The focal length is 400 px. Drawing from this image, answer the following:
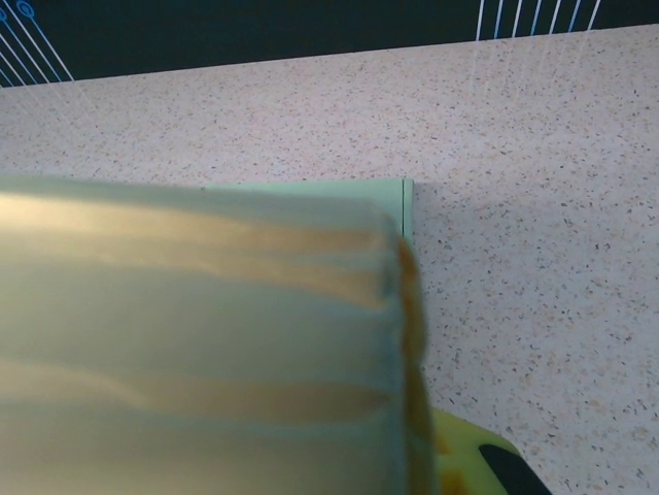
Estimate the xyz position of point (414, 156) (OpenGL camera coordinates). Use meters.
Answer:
(0.070, 0.080, -0.337)

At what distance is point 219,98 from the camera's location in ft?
1.437

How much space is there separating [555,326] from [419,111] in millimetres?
228

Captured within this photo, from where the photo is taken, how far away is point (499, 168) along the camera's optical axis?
31.5 centimetres

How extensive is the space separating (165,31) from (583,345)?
50.8 centimetres

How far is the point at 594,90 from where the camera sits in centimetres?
35.5

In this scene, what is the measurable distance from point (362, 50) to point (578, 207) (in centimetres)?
29.5

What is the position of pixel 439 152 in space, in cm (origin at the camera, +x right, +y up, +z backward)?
(9.0, 8.3, -33.6)

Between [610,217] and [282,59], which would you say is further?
[282,59]

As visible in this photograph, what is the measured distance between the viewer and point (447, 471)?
0.190 ft

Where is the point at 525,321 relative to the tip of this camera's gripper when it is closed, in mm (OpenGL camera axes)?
(114, -7, -145)

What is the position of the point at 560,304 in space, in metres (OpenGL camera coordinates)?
(0.138, -0.032, -0.241)

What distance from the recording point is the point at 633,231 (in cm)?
26.3

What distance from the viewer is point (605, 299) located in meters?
0.238

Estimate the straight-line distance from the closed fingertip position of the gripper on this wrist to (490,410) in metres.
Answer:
0.152

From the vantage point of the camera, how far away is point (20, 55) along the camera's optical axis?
0.500 m

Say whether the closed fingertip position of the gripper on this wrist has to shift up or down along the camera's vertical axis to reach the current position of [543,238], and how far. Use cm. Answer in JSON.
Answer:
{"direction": "up", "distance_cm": 4.3}

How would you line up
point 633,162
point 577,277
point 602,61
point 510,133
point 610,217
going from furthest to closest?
point 602,61, point 510,133, point 633,162, point 610,217, point 577,277

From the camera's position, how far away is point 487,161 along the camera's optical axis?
0.321 metres

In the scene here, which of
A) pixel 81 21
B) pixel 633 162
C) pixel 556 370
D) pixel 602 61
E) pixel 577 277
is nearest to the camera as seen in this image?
pixel 556 370

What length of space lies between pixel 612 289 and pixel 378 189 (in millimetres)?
155

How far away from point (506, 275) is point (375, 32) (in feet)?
1.043

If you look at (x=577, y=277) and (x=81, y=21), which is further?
(x=81, y=21)

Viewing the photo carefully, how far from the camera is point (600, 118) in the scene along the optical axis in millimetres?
332

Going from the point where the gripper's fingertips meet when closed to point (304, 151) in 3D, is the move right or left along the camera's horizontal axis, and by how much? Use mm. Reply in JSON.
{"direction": "left", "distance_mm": 25}

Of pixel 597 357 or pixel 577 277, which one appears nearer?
pixel 597 357

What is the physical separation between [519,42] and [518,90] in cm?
8.7
